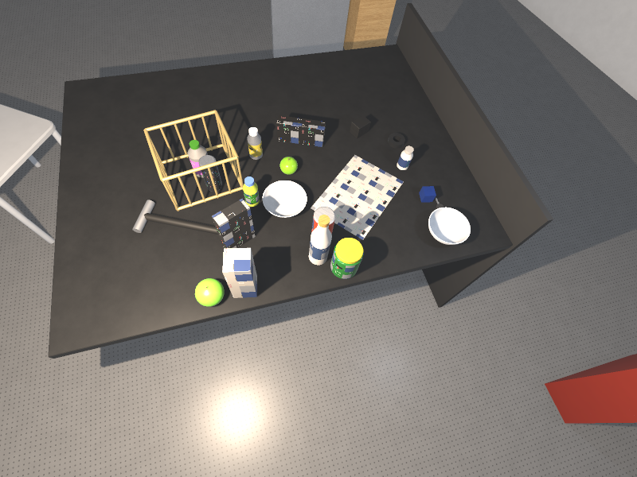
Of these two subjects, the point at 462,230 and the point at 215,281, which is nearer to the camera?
the point at 215,281

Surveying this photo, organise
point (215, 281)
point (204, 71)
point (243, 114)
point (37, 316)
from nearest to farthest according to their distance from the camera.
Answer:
point (215, 281) → point (243, 114) → point (204, 71) → point (37, 316)

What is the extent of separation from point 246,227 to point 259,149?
34.1 centimetres

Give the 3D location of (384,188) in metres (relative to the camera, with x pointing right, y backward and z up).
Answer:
(0.236, -1.284, 0.179)

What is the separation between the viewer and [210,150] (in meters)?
1.309

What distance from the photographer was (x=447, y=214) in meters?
1.222

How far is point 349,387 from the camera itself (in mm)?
1619

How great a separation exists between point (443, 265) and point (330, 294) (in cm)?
56.7

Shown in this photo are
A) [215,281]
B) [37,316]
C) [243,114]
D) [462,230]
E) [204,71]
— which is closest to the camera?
[215,281]

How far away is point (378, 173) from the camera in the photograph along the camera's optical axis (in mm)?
1315

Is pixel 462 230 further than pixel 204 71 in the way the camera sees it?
No

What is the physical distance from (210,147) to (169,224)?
1.102 feet

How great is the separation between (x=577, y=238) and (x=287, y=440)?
1.942 m

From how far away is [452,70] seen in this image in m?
1.344

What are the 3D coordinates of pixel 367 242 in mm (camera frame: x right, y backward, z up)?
(161, -1178, -12)

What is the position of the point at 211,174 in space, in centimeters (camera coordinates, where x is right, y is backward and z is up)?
(-33.1, -110.3, 19.8)

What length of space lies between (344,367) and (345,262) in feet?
2.753

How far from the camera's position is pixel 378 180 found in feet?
4.268

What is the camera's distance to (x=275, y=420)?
153.5 centimetres

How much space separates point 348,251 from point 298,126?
1.748 ft

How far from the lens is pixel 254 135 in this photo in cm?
120.9

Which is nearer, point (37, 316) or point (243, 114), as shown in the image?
point (243, 114)

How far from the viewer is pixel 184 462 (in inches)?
56.80
